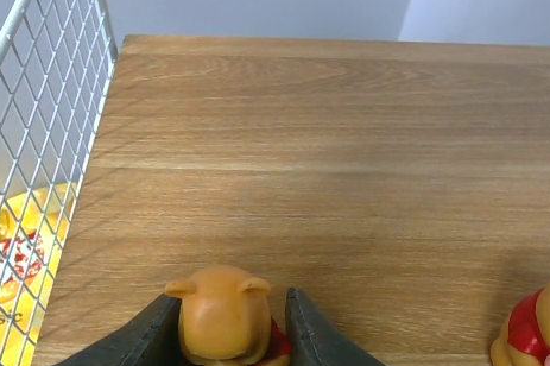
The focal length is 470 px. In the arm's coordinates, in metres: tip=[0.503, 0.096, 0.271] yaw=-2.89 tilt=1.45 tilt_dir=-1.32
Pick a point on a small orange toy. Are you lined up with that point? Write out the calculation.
Small orange toy: at (235, 348)
Going straight down, the gripper lands at: (236, 312)
Gap right in the image ≈ 0.002 m
Gap up in the image ≈ -0.026 m
Image right, in the arm's axes = (cos(yaw), sin(yaw)) = (cos(-2.89), sin(-2.89)) = (-0.969, -0.249)
Image up, in the arm's axes = (-sin(yaw), cos(yaw)) = (0.249, -0.969)
Move = gap right * image right + gap up * image up = 0.002 * (-0.969, -0.249) + (-0.026) * (0.249, -0.969) = (-0.008, 0.025) m
New position = tip + move = (0.503, 0.096) + (-0.008, 0.025) = (0.495, 0.121) m
Distance to move = sqrt((-0.008)^2 + 0.025^2) = 0.026 m
Lined up (within 0.02 m)? 0.026 >= 0.02, so no
